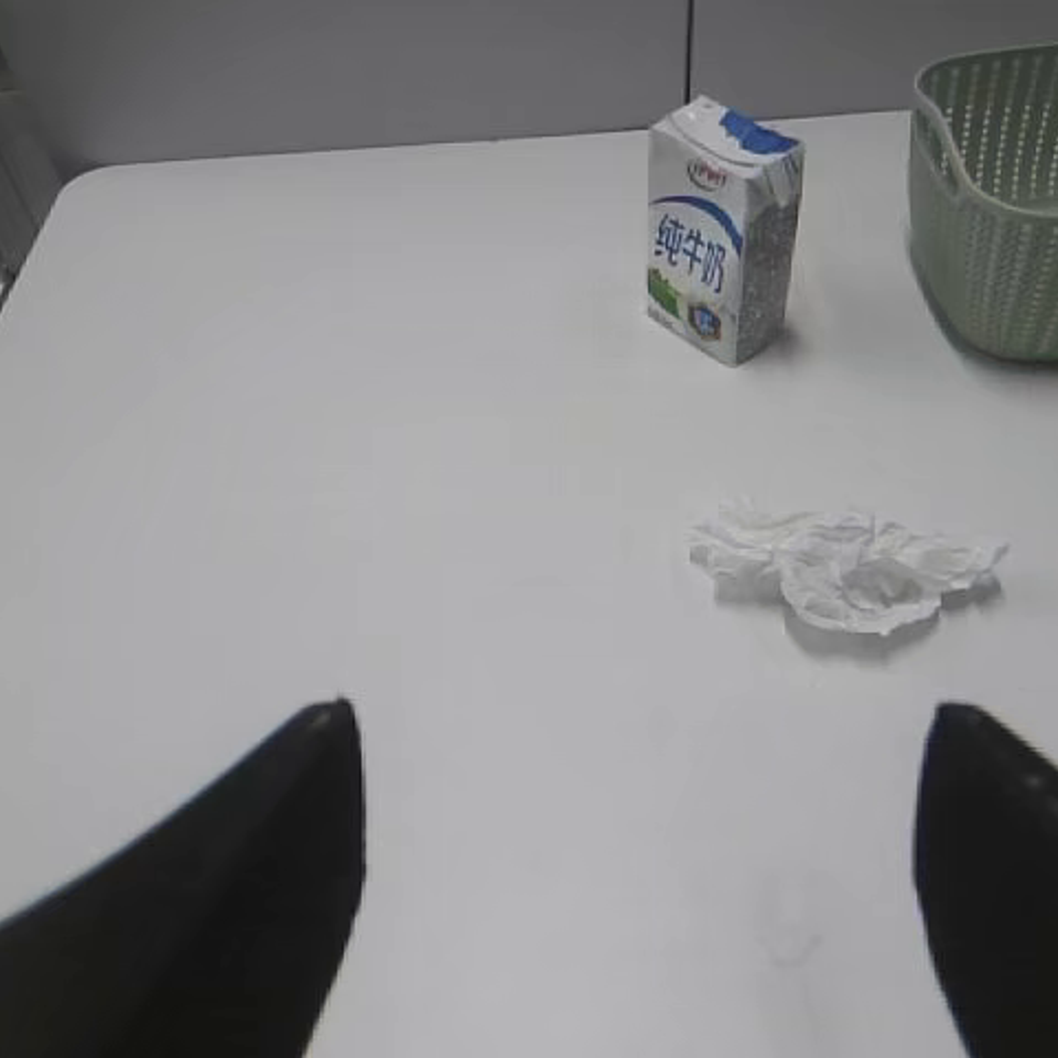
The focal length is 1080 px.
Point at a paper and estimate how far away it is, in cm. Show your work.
Location: (860, 574)
Edge pixels: (691, 552), (977, 587)
Apparent size = √((977 − 691)² + (587 − 552)²) = 288 px
Physical size ≈ 11.3 cm
Distance = focal length × physical size / apparent size = 1080 × 11.3 / 288 = 42.4 cm
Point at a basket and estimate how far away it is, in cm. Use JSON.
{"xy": [1037, 265], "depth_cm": 47.1}
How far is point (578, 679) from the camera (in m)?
0.413
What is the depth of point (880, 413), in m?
0.510
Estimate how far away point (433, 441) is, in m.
0.505
